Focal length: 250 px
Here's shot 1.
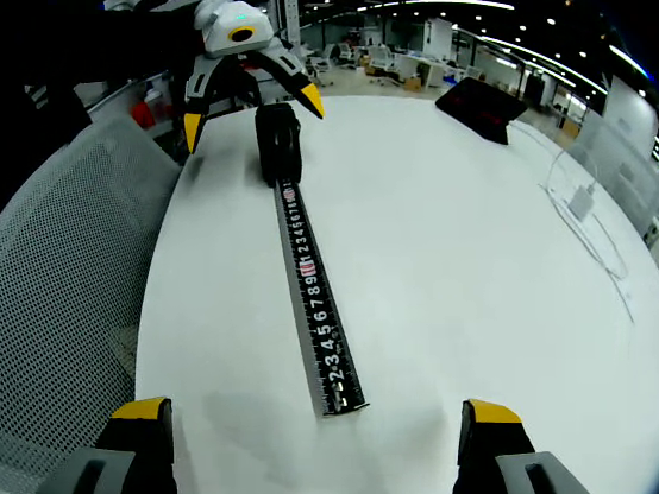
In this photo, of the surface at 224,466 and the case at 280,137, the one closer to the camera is the surface at 224,466.
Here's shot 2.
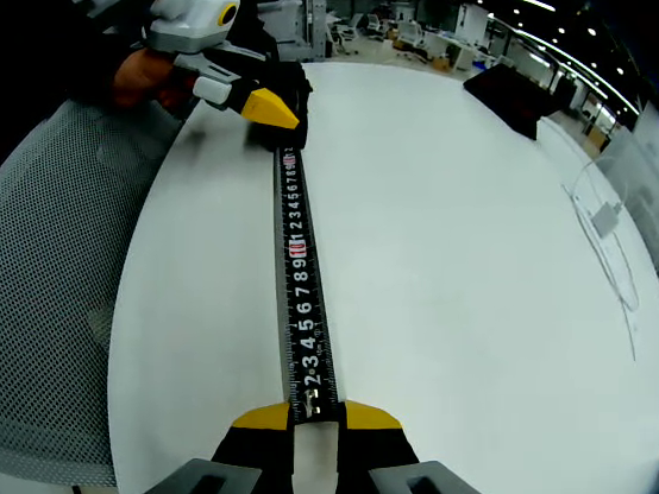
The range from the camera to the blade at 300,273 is 6 inches.
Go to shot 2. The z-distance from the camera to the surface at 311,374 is 4 inches.
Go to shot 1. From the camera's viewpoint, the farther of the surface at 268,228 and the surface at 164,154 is the surface at 164,154.
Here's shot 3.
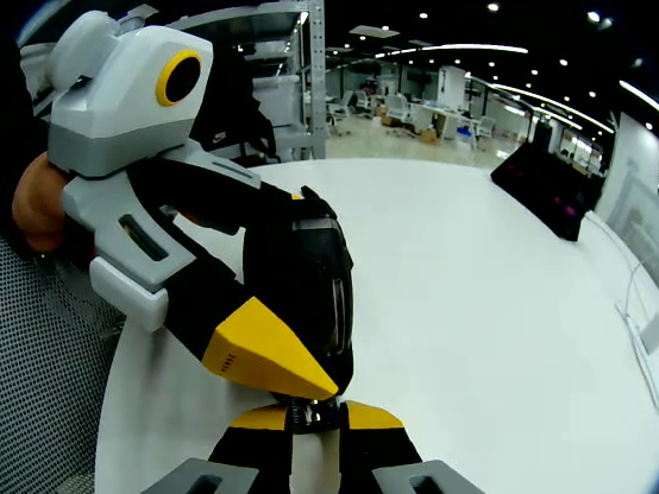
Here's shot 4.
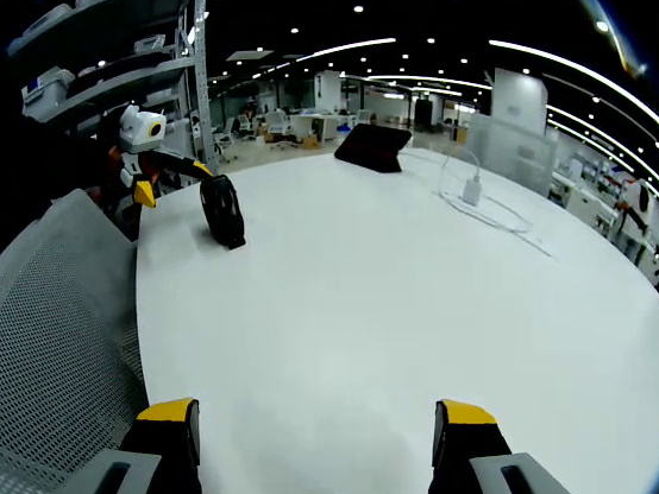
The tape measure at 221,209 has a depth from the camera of 12 inches.
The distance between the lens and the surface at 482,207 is 18 inches.
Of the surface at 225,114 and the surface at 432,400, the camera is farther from the surface at 225,114.
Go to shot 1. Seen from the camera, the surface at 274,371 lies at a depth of 5 inches.
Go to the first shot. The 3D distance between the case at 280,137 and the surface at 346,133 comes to 6 inches.
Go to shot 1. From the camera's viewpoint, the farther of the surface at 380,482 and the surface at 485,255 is the surface at 485,255.
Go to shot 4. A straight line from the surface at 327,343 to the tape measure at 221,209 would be 9 inches long.
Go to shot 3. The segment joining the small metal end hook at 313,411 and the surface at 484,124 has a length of 206 inches.
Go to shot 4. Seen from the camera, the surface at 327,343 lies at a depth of 7 inches.
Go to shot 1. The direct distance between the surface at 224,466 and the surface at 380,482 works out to 4 inches.
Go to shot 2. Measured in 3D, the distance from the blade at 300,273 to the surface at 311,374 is 2 inches.
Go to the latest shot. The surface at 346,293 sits 9 inches from the camera.
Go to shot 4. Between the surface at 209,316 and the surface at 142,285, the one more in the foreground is the surface at 209,316.
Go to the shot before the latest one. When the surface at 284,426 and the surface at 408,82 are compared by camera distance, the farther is the surface at 408,82.
